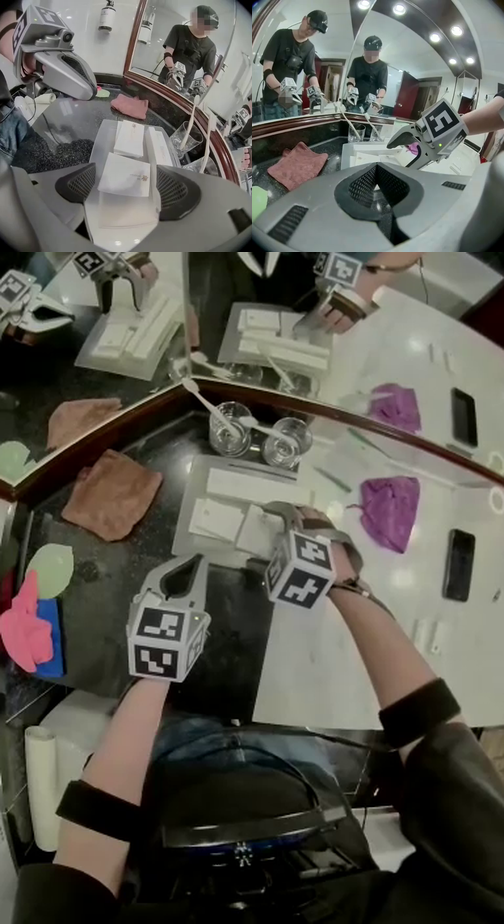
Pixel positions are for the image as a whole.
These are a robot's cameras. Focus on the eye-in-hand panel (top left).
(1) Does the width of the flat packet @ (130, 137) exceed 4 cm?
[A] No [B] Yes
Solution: B
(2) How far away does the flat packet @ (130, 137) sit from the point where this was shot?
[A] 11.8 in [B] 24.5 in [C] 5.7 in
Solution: C
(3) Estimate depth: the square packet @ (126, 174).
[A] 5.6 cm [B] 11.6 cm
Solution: B
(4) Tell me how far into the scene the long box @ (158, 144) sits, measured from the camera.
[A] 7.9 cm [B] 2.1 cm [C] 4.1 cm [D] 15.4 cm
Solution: D
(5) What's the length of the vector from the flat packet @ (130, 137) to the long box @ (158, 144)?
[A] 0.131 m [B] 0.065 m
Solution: B
